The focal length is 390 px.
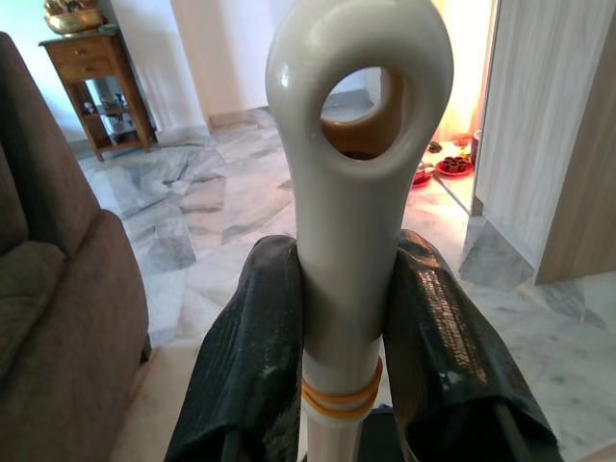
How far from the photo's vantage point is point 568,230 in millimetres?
1062

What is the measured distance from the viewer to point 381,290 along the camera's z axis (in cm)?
8.2

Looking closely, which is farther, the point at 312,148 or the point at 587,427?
the point at 587,427

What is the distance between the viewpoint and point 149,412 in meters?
0.97

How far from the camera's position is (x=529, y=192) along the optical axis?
112.7cm

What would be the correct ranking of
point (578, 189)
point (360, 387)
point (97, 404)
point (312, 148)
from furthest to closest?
point (578, 189) → point (97, 404) → point (360, 387) → point (312, 148)

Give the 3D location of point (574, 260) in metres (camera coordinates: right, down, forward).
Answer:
(0.760, 0.094, 1.131)

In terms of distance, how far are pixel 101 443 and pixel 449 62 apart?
0.97m

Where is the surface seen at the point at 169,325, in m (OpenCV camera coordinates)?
(-0.440, 0.303, 1.212)

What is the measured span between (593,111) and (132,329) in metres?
1.17

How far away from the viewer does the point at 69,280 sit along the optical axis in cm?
79.0

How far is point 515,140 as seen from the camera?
1.16 metres

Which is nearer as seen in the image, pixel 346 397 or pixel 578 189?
pixel 346 397

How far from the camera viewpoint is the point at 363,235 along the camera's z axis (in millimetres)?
71

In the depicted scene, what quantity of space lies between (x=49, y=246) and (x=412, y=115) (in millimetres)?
915

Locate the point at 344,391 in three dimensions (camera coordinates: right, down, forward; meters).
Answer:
(0.008, 0.043, 0.102)

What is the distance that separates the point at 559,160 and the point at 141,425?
1.22 metres

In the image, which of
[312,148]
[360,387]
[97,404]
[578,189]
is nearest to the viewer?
[312,148]

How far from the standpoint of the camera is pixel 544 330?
1034 mm

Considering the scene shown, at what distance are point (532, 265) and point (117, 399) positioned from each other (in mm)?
1170

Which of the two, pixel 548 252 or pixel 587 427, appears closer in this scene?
pixel 587 427

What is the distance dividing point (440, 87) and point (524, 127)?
1.22 m

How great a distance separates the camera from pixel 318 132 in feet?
0.20
